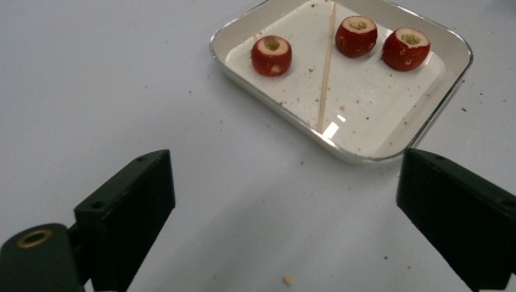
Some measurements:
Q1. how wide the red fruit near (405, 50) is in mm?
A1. roughly 30 mm

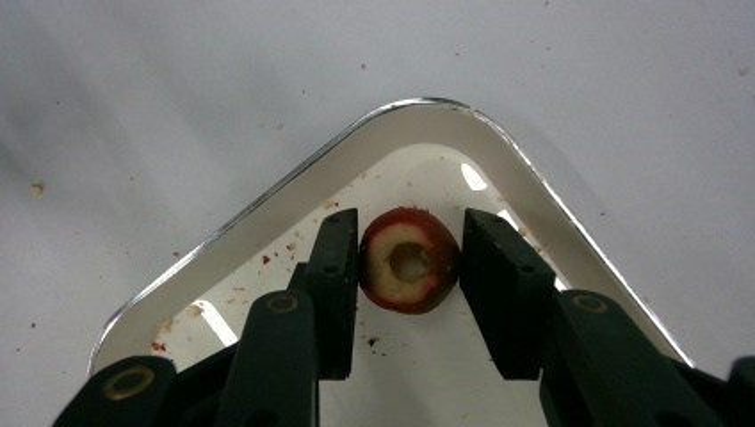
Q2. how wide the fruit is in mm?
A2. roughly 21 mm

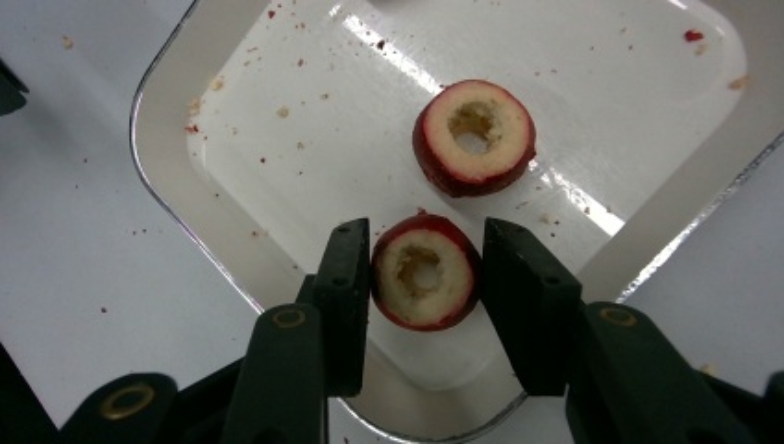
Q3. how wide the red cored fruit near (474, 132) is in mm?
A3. roughly 29 mm

